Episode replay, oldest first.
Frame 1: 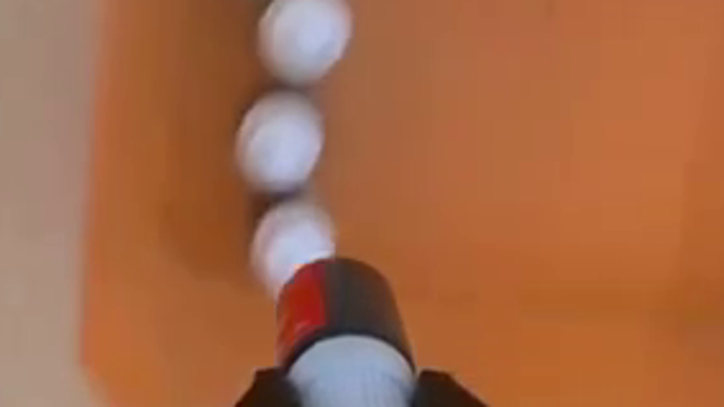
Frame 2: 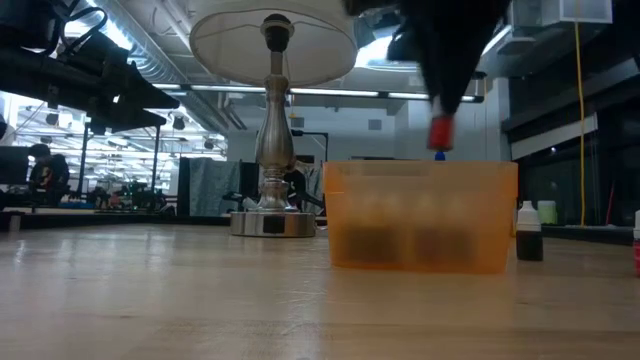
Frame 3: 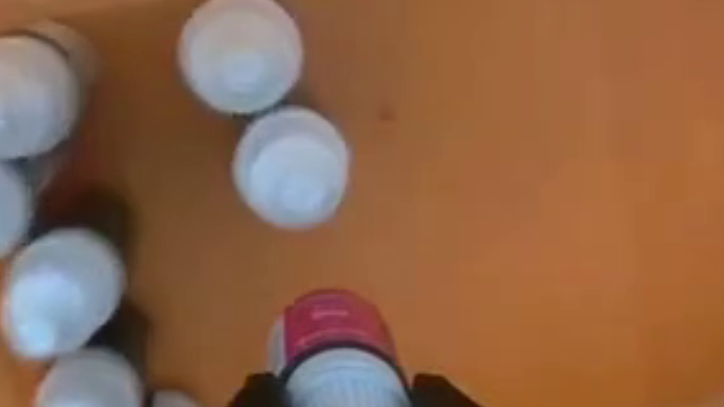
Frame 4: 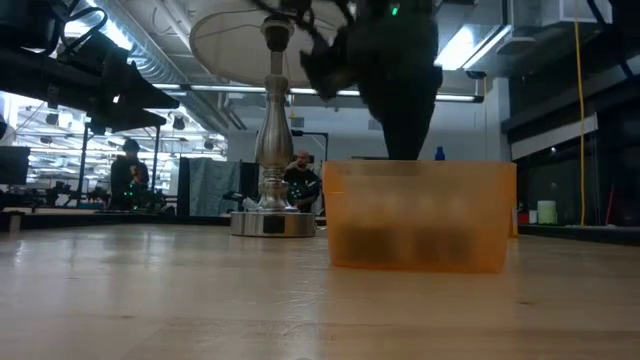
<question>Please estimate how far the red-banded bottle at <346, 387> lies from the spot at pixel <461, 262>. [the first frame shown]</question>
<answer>13.0 centimetres</answer>
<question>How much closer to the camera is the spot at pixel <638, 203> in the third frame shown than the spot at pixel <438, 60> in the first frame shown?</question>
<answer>3.4 centimetres</answer>
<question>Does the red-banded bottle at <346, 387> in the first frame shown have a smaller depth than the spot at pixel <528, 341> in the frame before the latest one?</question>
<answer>yes</answer>
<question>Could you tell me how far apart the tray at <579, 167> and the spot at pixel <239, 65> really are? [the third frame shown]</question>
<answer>8.0 centimetres</answer>
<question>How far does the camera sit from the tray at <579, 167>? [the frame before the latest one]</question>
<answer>17.2 centimetres</answer>
